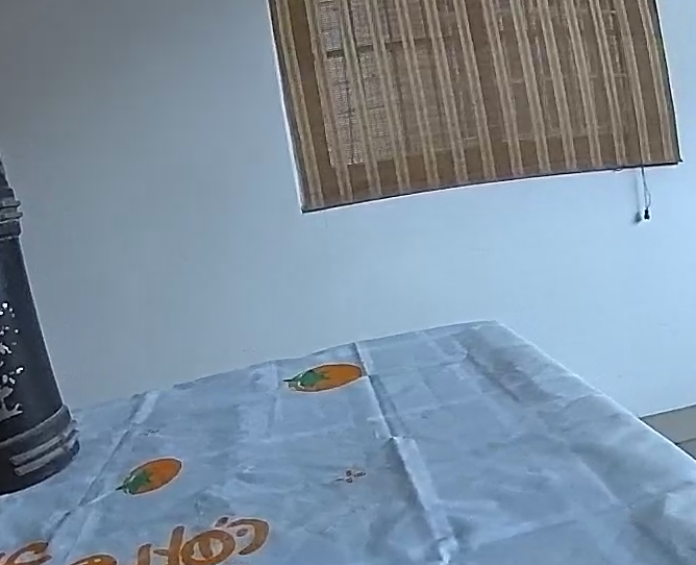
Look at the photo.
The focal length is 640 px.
Point <644, 336> has a depth from the camera of six feet.
The camera is separated from point <326, 95> by six feet.
Of point <282, 287> and point <628, 504>, the one with the larger depth is point <282, 287>.
The estimated depth of point <526, 177> from the camera is six feet.
Point <510, 207> is at a depth of six feet.
The segment joining point <526, 177> and point <644, 336> has a length of two feet.
Point <510, 207> and point <282, 287> are two feet apart.
A string stretched from point <628, 504> to point <326, 95> would measure five feet.
